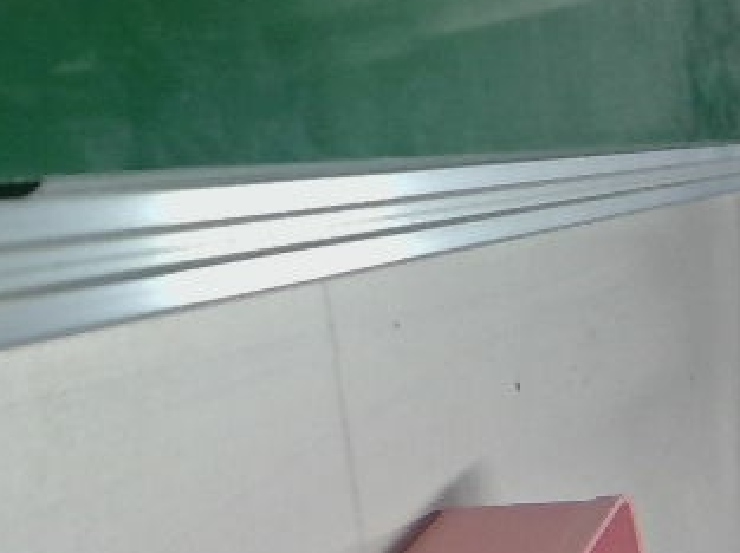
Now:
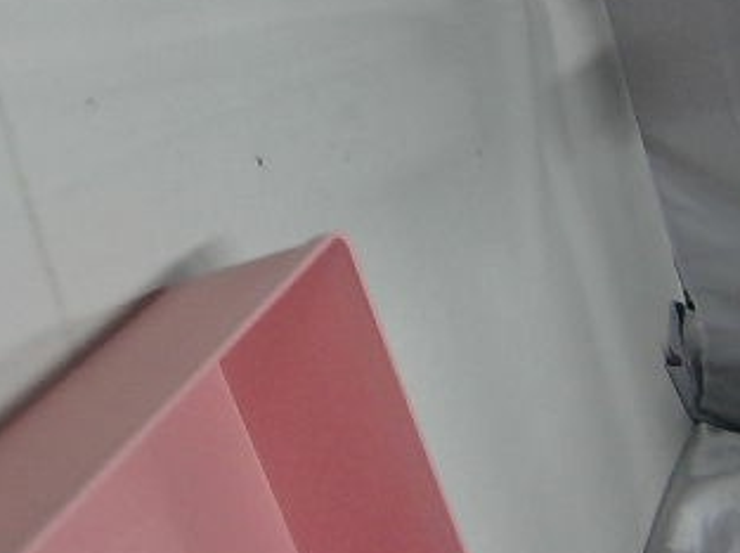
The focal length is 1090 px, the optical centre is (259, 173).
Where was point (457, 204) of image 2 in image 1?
[671, 432]
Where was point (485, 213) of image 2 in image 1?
[693, 442]
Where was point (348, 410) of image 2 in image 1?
out of view
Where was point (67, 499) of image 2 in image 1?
out of view
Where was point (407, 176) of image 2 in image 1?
[633, 402]
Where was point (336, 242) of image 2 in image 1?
[622, 510]
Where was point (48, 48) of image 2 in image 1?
[371, 274]
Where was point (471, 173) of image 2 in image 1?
[684, 400]
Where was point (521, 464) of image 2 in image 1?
out of view
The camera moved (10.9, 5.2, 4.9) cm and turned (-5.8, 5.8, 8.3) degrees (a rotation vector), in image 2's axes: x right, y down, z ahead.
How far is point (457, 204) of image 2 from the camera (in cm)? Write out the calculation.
Same point in image 1: (671, 432)
Lens distortion: small
Without the rotation = (671, 432) rotated by (5.8, -5.8, -8.3) degrees = (567, 261)
Disparity in x = 567 - 457 = 110 px
Pixels from centre = 567 - 259 = 308 px
Depth = (focal length * move right - pixels from centre * move ahead) / disparity = (1090 * 10.9 - 308 * 4.9) / 110 = (11881 - 1509.2) / 110 = 10371.8 / 110 = 94.3 cm
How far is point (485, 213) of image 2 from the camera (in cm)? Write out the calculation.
Same point in image 1: (693, 442)
Lens distortion: small
Without the rotation = (693, 442) rotated by (5.8, -5.8, -8.3) degrees = (588, 267)
Disparity in x = 588 - 485 = 103 px
Pixels from centre = 588 - 259 = 329 px
Depth = (focal length * move right - pixels from centre * move ahead) / disparity = (1090 * 10.9 - 329 * 4.9) / 103 = (11881 - 1612.1) / 103 = 10268.9 / 103 = 99.7 cm
